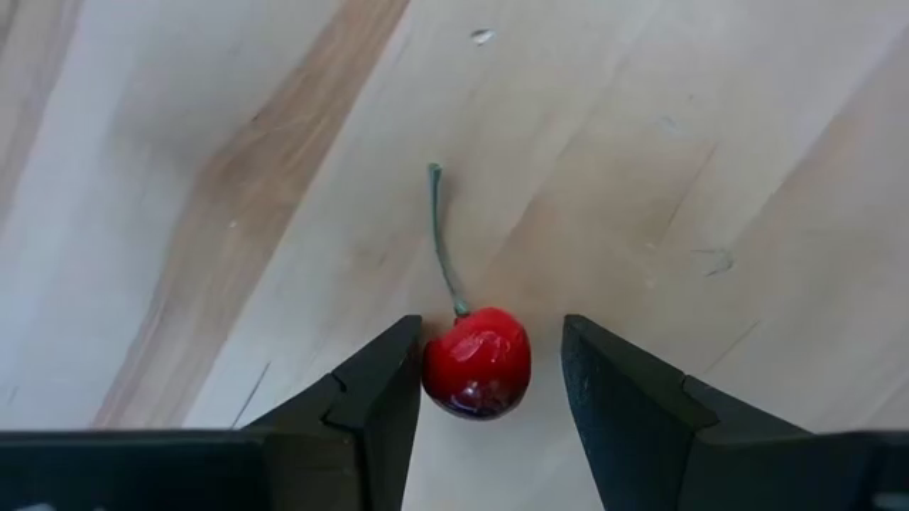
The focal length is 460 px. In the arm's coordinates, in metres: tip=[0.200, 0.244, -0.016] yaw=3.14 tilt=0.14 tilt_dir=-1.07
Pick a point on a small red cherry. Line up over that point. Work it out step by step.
Small red cherry: pixel (477, 361)
Spot straight below the gripper: (500, 339)
Offset right in the picture ≈ -0.005 m
Offset up in the picture ≈ -0.001 m
Picture right, in the arm's axes = (cos(yaw), sin(yaw)) = (cos(3.14), sin(3.14)) = (-1.000, 0.002)
Picture up, in the arm's axes = (-sin(yaw), cos(yaw)) = (-0.002, -1.000)
Move = offset right × picture right + offset up × picture up = -0.005 × (-1.000, 0.002) + (-0.001) × (-0.002, -1.000) = (0.005, 0.001) m
Target = tip + move = (0.200, 0.244) + (0.005, 0.001) = (0.205, 0.245) m
Distance to move = √(0.005² + 0.001²) = 0.005 m
Lined up to begin with (within 0.02 m)? 0.005 < 0.02, so yes
